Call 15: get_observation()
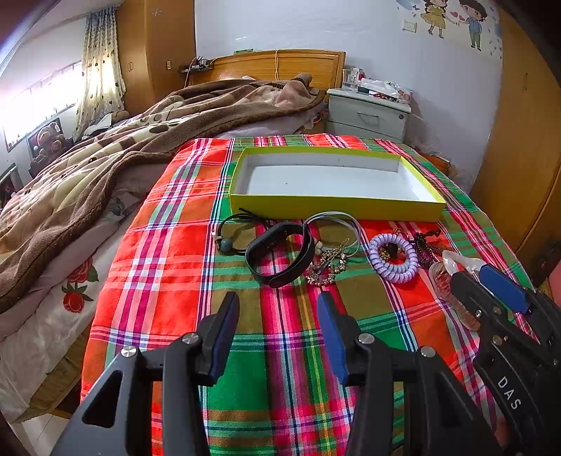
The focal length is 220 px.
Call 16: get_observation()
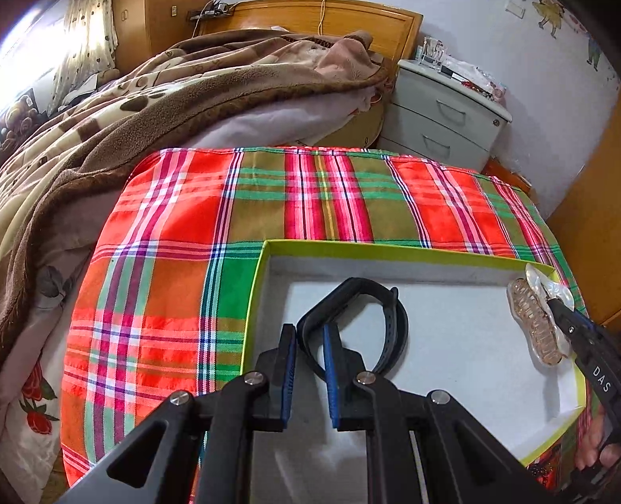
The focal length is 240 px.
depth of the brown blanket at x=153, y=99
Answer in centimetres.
about 42.9 centimeters
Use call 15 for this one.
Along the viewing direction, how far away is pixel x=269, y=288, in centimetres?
about 17.8 centimeters
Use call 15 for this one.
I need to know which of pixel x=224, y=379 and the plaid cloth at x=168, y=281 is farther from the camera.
the plaid cloth at x=168, y=281
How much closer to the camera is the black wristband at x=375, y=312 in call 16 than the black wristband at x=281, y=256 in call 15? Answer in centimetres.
6.1 centimeters
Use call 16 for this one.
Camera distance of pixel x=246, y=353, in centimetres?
about 9.5 centimeters
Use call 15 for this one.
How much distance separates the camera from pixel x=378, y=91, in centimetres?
about 80.9 centimeters
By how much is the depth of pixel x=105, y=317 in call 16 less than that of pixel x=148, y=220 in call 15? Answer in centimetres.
12.3 centimeters
